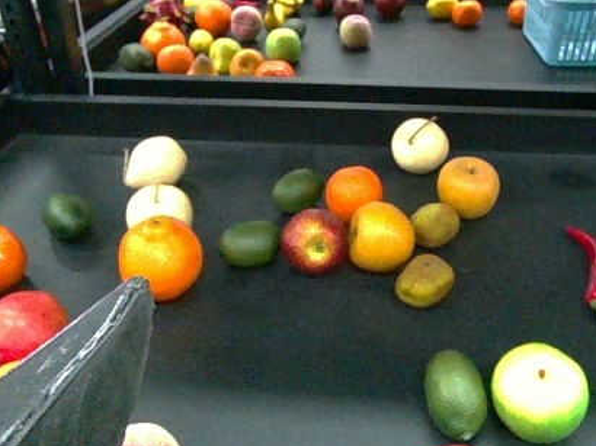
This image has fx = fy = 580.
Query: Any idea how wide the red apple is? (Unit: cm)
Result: 7.9 centimeters.
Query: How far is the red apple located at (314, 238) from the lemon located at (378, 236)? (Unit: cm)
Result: 7.6 centimeters.
